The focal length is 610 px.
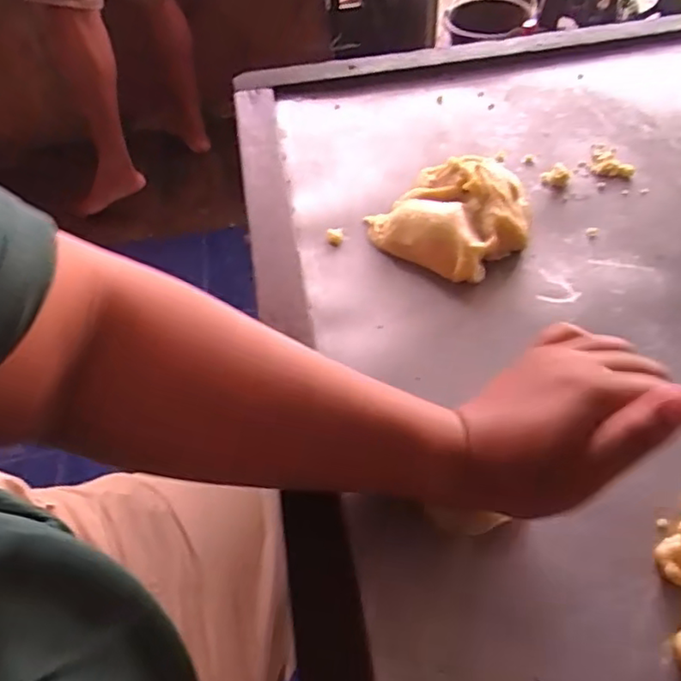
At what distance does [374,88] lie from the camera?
673 mm

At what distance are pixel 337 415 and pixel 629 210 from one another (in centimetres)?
35.4

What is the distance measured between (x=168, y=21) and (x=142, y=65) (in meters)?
0.14

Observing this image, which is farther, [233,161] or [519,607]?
[233,161]

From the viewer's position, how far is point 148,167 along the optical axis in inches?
72.24

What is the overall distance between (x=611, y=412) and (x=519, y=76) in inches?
18.85

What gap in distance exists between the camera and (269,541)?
485mm

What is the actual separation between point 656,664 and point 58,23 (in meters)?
1.55

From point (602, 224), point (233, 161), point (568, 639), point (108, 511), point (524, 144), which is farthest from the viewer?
point (233, 161)

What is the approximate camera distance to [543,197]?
53.4 cm

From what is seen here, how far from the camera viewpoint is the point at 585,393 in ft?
1.01

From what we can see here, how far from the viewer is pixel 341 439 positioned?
0.31 m

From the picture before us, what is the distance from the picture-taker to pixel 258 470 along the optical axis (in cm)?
31.7

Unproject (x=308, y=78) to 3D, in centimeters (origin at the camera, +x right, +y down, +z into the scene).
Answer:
(-3.6, -29.4, 68.1)

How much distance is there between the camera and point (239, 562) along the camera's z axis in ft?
1.55

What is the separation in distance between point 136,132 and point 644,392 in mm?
1765

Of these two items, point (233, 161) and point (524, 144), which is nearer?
point (524, 144)

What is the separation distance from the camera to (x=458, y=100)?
0.63m

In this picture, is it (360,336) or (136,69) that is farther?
(136,69)

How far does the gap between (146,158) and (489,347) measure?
65.02 inches

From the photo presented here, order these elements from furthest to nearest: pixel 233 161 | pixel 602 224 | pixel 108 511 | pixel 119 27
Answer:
pixel 233 161 → pixel 119 27 → pixel 602 224 → pixel 108 511

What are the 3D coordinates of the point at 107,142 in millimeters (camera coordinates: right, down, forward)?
(-614, -521, 1594)

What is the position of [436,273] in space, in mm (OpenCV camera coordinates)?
(75, -52, 474)
